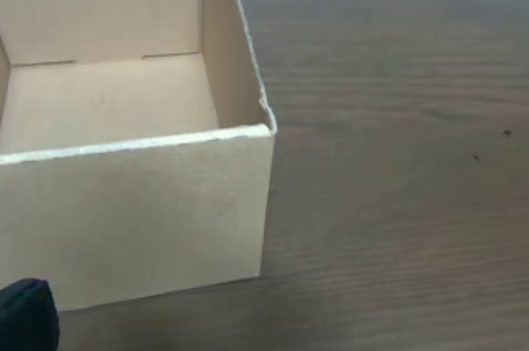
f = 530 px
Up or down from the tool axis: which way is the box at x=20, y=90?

down

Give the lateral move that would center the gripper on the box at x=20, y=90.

0.177 m to the left

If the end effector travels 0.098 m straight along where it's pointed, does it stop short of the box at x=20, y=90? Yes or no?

yes

